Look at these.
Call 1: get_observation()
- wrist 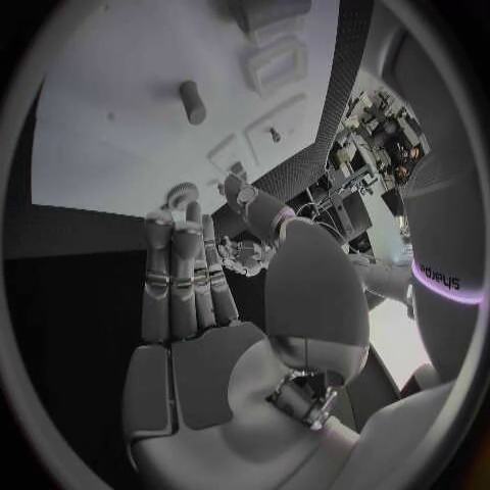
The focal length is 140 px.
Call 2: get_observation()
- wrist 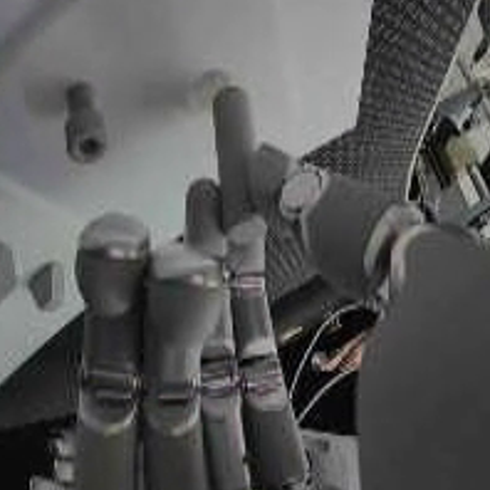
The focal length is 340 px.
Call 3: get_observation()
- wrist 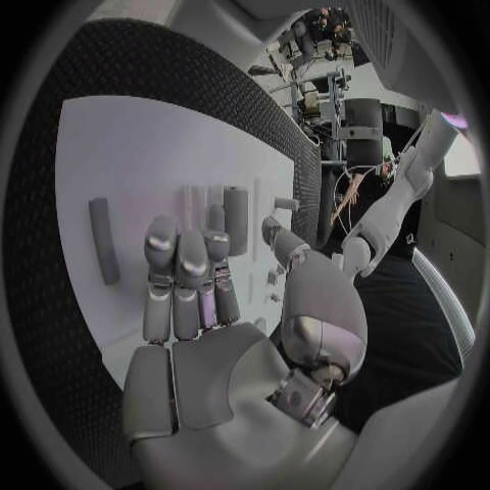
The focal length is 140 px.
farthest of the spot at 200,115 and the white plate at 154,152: spot at 200,115
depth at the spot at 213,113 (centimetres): 13.2
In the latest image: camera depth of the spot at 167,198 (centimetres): 11.4
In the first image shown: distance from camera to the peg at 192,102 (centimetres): 8.6
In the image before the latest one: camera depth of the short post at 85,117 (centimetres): 9.9
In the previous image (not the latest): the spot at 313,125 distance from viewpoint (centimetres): 20.6
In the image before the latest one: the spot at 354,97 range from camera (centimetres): 19.8
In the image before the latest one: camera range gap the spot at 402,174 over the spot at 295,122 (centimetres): 17.8
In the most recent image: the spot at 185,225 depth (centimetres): 13.2
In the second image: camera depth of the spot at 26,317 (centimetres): 21.1
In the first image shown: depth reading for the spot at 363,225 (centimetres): 99.6
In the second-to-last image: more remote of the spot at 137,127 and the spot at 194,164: spot at 194,164
